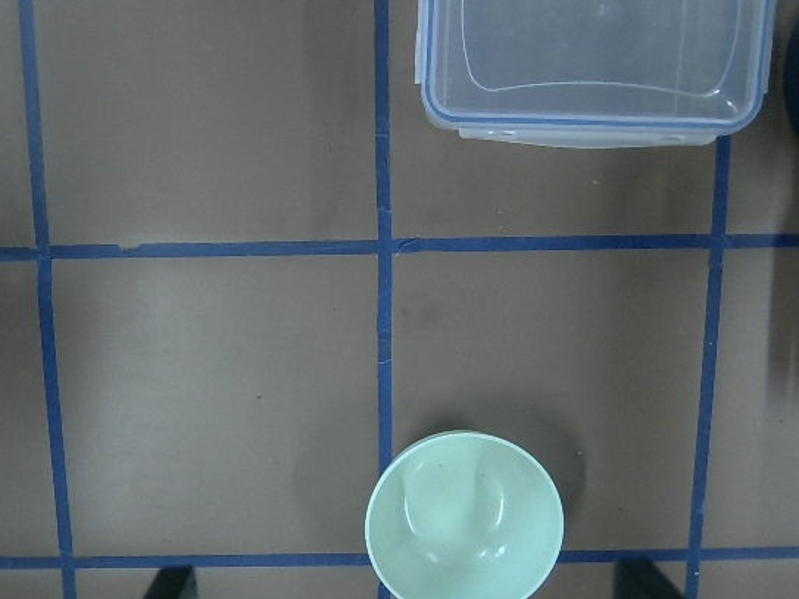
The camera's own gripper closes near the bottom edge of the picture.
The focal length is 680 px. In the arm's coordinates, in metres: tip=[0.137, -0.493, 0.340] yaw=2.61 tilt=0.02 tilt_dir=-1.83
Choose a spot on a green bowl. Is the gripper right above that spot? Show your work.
Green bowl: at (465, 527)
Where the gripper would land: (370, 367)
Gap right in the picture ≈ 0.069 m
Gap up in the picture ≈ -0.124 m
Picture right, in the arm's axes = (cos(yaw), sin(yaw)) = (cos(2.61), sin(2.61)) = (-0.862, 0.507)
Picture up, in the arm's axes = (-sin(yaw), cos(yaw)) = (-0.507, -0.862)
Move = gap right × picture right + gap up × picture up = 0.069 × (-0.862, 0.507) + (-0.124) × (-0.507, -0.862) = (0.003, 0.142) m
Goal = tip + move = (0.137, -0.493) + (0.003, 0.142) = (0.140, -0.351) m
Distance to move = √(0.003² + 0.142²) = 0.142 m
Lined up (within 0.02 m)? 0.142 ≥ 0.02, so no
